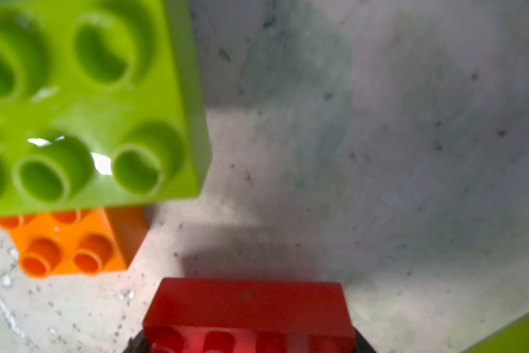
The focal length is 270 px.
### Numbering the items starting from the image's right edge, which gets number 1, the lime brick seen at <27, 103> or the red studded plastic brick seen at <262, 339>?
The red studded plastic brick.

### After the wrist spins the camera half a turn around its viewing axis, where would the red studded plastic brick seen at <262, 339> be relative to the orange brick seen at <88, 242>: left or right?
Left.

### As seen from the camera, a string stretched from the gripper to the orange brick seen at <88, 242> would run in which direction, right or left?
Left.

### If a lamp at the camera lit two equally pale objects, which would get more light, the orange brick seen at <88, 242> or the lime brick seen at <27, 103>?
The lime brick.

### If each half of the frame held a separate inventory, which half's inventory, left or right, would be missing the lime brick seen at <27, 103>?
Right.

